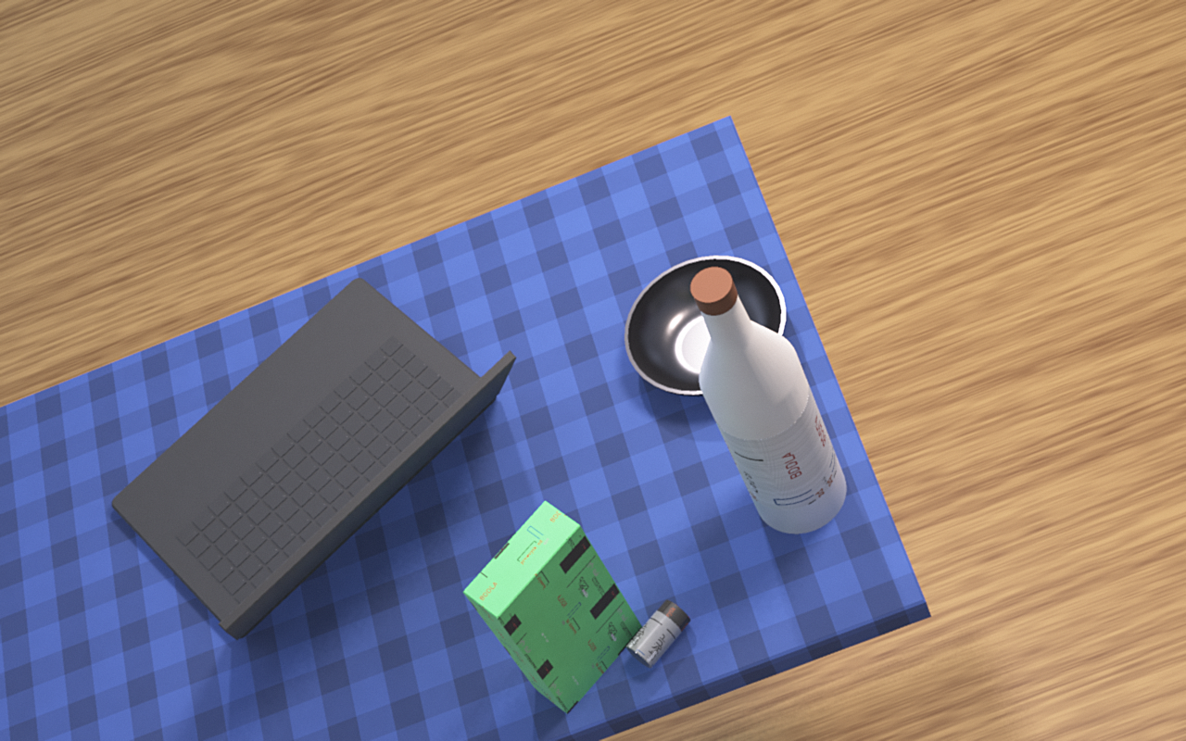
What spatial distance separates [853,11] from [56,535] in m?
1.465

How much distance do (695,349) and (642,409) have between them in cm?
7.0

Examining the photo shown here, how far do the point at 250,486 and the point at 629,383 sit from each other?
35.1cm

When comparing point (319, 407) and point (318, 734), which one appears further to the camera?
point (319, 407)

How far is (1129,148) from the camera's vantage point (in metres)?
2.671

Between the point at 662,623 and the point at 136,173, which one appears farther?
the point at 136,173

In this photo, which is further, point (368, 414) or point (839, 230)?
point (839, 230)

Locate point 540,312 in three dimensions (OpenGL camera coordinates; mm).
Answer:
(-47, 52, -1903)

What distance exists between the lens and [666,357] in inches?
71.98

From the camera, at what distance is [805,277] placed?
2.709 metres

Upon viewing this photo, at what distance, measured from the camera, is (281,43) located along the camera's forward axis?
3.231 m

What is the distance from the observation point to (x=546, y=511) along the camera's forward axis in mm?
1574

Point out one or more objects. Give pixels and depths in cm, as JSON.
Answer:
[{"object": "box", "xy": [554, 607], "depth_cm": 158.7}, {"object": "laptop", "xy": [303, 454], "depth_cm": 187.8}]

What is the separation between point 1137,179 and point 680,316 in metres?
1.016

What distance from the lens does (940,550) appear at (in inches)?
96.22

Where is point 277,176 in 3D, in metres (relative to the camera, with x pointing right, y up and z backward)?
(-0.460, 0.283, -3.080)

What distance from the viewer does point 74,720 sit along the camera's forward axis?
5.943 ft

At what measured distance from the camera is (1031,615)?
7.769 feet
